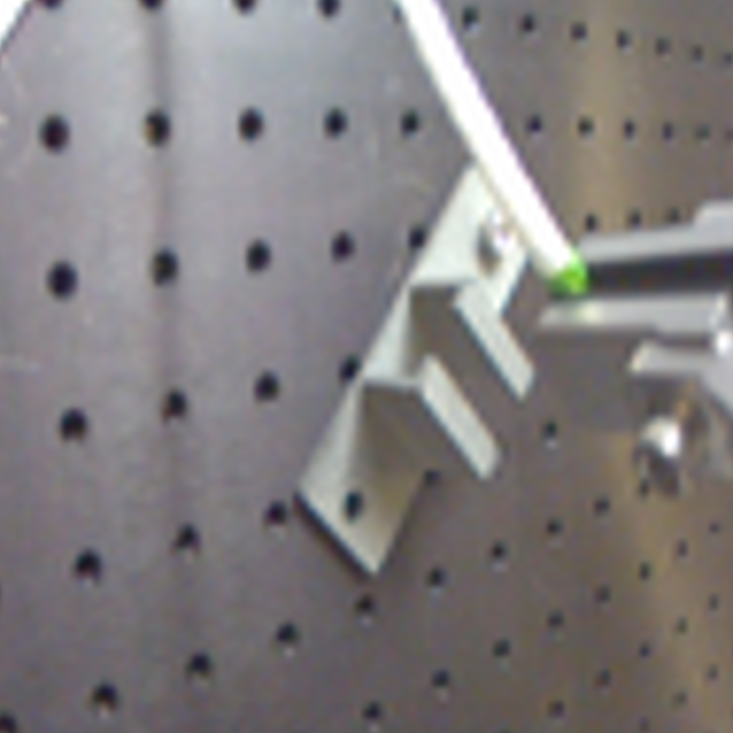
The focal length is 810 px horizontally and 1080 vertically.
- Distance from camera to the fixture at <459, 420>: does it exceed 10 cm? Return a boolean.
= True
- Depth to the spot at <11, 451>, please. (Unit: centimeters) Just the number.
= 16.8
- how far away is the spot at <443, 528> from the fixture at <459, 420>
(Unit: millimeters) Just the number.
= 45
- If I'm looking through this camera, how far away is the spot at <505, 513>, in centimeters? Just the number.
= 25.2
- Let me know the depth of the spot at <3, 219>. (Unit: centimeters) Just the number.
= 16.4
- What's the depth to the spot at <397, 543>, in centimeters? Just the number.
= 22.8
